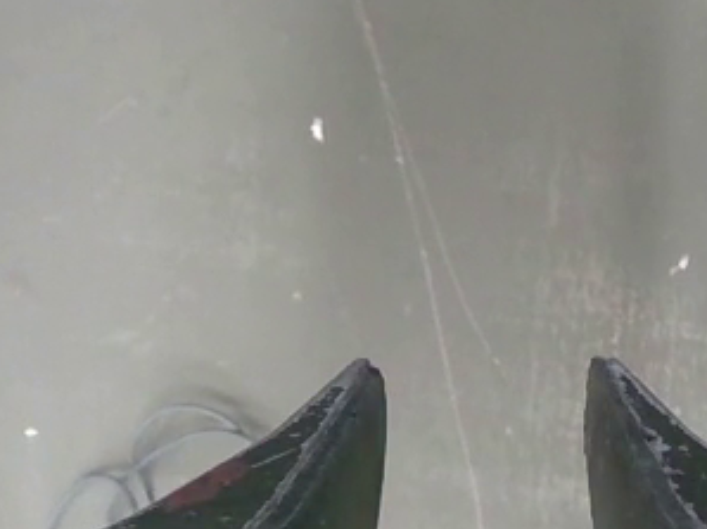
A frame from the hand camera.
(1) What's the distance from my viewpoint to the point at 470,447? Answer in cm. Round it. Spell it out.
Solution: Twenty-eight centimetres
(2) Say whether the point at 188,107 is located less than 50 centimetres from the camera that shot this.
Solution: Yes
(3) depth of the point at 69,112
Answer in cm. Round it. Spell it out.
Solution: Thirty-two centimetres
